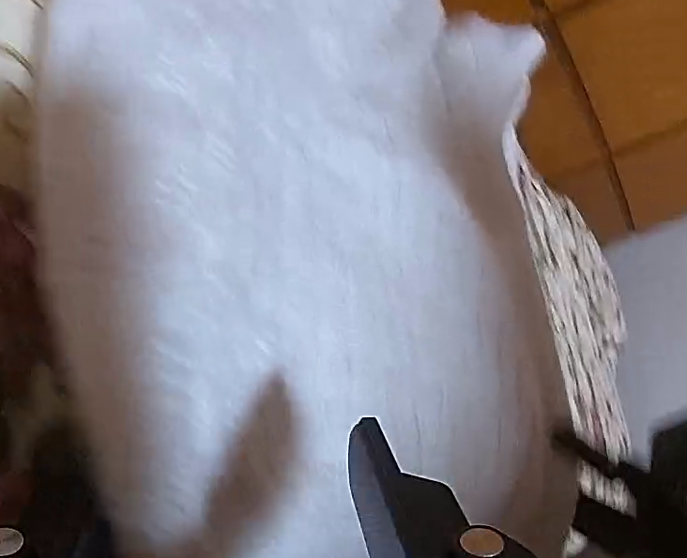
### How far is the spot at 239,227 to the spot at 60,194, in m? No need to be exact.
roughly 0.05 m

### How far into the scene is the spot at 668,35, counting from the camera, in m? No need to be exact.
roughly 0.75 m

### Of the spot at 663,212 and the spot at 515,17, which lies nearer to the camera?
the spot at 515,17

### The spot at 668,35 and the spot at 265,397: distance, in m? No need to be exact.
roughly 0.92 m

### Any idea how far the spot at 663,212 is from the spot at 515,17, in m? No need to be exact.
roughly 0.79 m

